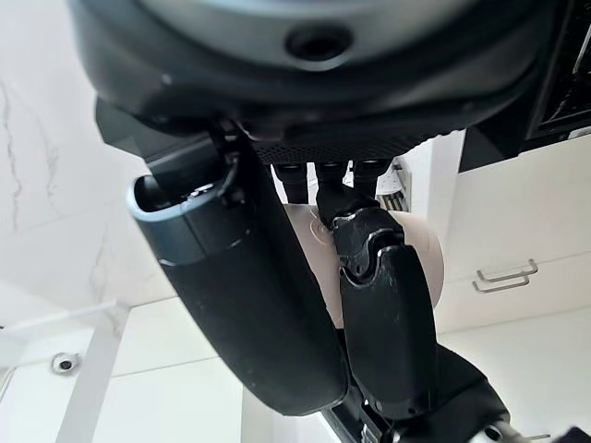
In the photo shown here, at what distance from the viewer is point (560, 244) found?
0.63 metres

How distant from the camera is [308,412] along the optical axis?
3.70 inches

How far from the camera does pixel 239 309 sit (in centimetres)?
7.1

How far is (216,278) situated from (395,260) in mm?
57

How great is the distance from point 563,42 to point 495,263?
1.625 ft

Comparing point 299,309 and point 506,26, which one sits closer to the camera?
point 506,26

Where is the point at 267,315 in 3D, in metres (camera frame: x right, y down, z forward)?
(-0.007, 0.022, 0.073)

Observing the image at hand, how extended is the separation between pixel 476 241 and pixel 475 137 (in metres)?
0.28

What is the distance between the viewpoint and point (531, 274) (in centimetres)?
72.7

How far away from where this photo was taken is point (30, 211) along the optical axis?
35.25 inches

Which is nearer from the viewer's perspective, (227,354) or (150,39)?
(150,39)

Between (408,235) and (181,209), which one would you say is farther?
(408,235)

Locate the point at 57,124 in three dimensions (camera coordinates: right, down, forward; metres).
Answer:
(-0.604, -0.272, 0.708)

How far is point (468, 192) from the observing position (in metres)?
0.48

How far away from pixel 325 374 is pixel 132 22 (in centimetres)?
9.6

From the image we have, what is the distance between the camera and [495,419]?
11.5 centimetres

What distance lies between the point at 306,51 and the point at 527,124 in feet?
1.61

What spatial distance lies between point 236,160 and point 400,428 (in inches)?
4.94

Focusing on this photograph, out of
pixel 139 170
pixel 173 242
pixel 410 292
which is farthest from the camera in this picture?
pixel 139 170

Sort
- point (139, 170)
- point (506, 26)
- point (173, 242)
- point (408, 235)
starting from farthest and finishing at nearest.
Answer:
point (139, 170) → point (408, 235) → point (173, 242) → point (506, 26)

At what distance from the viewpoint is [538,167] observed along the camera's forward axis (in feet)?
1.49

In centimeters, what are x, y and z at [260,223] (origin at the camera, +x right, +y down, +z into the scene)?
(-0.8, -0.2, 6.8)

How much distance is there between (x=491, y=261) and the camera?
2.184ft
